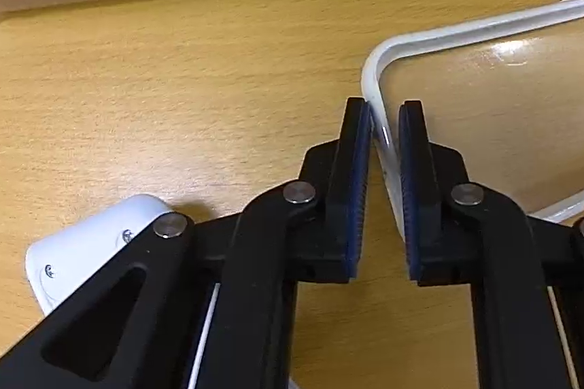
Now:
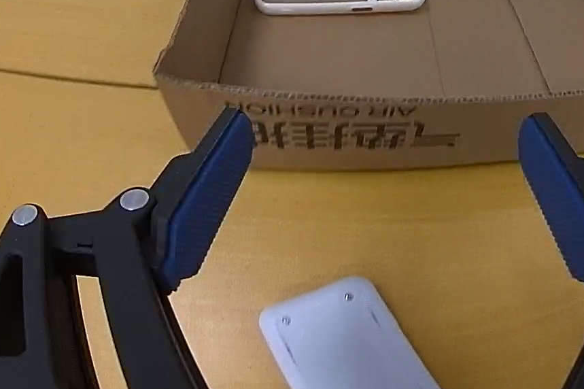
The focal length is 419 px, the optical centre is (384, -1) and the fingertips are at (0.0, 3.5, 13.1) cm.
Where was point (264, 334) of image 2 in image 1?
[28, 287]
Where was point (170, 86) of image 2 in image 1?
out of view
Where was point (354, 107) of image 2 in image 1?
out of view
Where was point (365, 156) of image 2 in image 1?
out of view
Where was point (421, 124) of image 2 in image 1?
out of view
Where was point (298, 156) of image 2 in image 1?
out of view
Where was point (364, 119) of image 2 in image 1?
out of view
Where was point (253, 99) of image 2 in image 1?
out of view
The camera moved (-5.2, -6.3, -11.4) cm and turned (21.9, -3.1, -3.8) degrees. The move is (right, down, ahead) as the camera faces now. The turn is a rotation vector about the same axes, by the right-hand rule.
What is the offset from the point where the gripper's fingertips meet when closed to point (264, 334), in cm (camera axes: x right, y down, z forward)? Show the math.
Match in image 1: (28, 287)
Lens distortion: too large to triangulate
Estimated depth ≈ 15.1 cm
Right of the camera ≈ -5.9 cm
Down from the camera ≈ 16.6 cm
Offset = (right, down, depth) - fingertips = (-5.9, 16.6, 15.1) - (0.0, 3.5, 13.1) = (-5.9, 13.1, 2.0) cm
Between the fingers? no
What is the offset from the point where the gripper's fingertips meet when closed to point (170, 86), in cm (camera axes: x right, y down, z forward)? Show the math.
Match in image 1: out of view, so can't triangulate
Estimated depth ≈ 18.3 cm
Right of the camera ≈ -10.5 cm
Down from the camera ≈ 4.3 cm
Offset = (right, down, depth) - fingertips = (-10.5, 4.3, 18.3) - (0.0, 3.5, 13.1) = (-10.5, 0.8, 5.2) cm
Between the fingers? no
